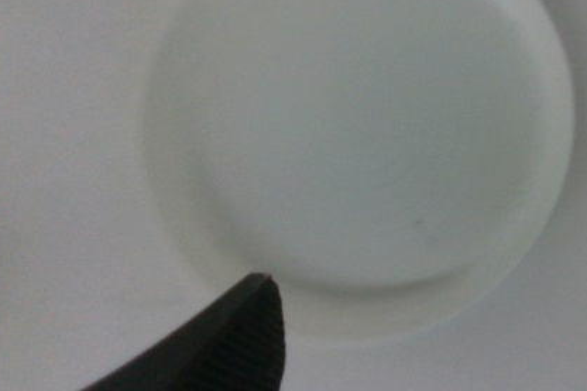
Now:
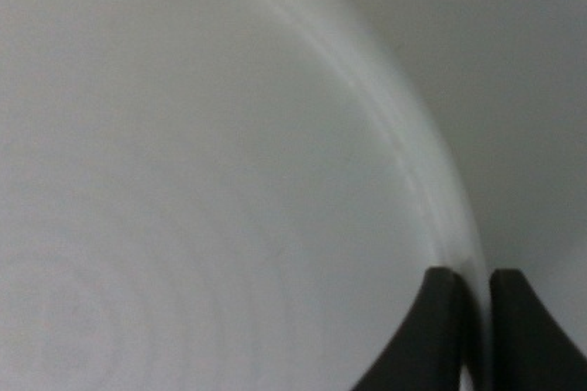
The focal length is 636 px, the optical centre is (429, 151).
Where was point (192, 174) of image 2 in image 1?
[430, 60]
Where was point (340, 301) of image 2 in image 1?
[490, 118]
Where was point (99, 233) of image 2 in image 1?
[386, 86]
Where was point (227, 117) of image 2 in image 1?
[448, 37]
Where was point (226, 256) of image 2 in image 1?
[441, 97]
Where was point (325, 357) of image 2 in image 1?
[482, 145]
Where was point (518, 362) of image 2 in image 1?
on the gripper
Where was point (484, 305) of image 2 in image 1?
on the gripper
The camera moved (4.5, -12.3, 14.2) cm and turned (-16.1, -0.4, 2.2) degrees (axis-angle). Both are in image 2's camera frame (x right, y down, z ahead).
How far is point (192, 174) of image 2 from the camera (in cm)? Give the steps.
Same point in image 1: (430, 60)
Lens distortion: small
Corrected for the turn = (430, 60) rotated by (16.1, 0.4, -2.2) degrees = (427, -135)
Shift in y = -135 - 174 = -309 px
Pixels from centre = -135 - 151 = -286 px
Depth = (focal length * move down - pixels from centre * move ahead) / shift = (636 * (-12.3) - (-286) * 14.2) / (-309) = (-7822.8 - (-4061.2)) / (-309) = -3761.6 / (-309) = 12.2 cm
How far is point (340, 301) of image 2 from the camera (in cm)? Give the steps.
Same point in image 1: (490, 118)
Lens distortion: small
Corrected for the turn = (490, 118) rotated by (16.1, 0.4, -2.2) degrees = (493, -72)
Shift in y = -72 - 301 = -373 px
Pixels from centre = -72 - 151 = -223 px
Depth = (focal length * move down - pixels from centre * move ahead) / shift = (636 * (-12.3) - (-223) * 14.2) / (-373) = (-7822.8 - (-3166.6)) / (-373) = -4656.2 / (-373) = 12.5 cm
